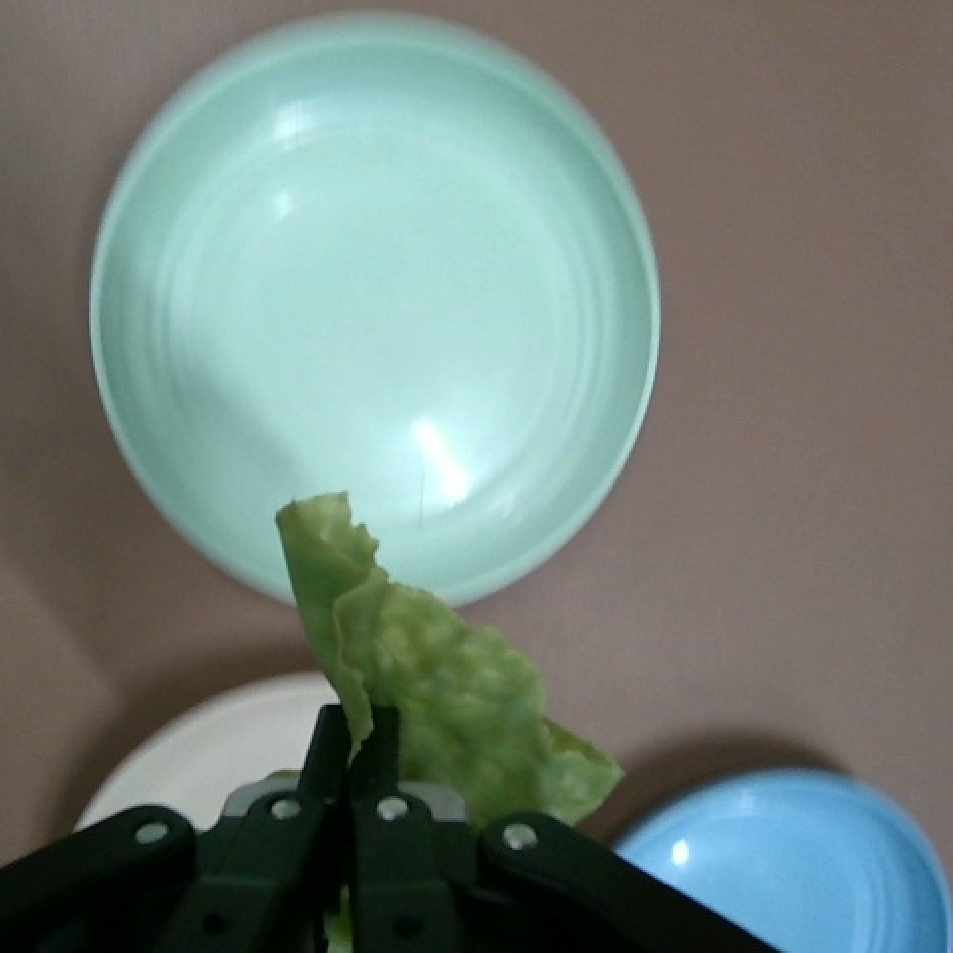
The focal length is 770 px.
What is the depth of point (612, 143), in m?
0.296
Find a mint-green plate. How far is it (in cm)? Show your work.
Pixel: (376, 298)
Edges: (90, 305), (659, 312)
Apparent span = √((659 − 90)² + (312 − 305)²) = 569 px
Actual span ≈ 19.9 cm
Distance from the camera = focal length × actual span ÷ apparent span = 770 × 19.9 ÷ 569 = 26.9 cm
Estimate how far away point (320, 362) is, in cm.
28.2
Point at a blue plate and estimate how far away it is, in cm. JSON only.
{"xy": [799, 864], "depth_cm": 35.5}
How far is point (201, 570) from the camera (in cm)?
29.2
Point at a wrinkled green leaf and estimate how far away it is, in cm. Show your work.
Pixel: (431, 678)
Edges: (286, 562), (575, 822)
Apparent span = √((575 − 286)² + (822 − 562)²) = 389 px
Actual span ≈ 7.4 cm
Distance from the camera = focal length × actual span ÷ apparent span = 770 × 7.4 ÷ 389 = 14.6 cm
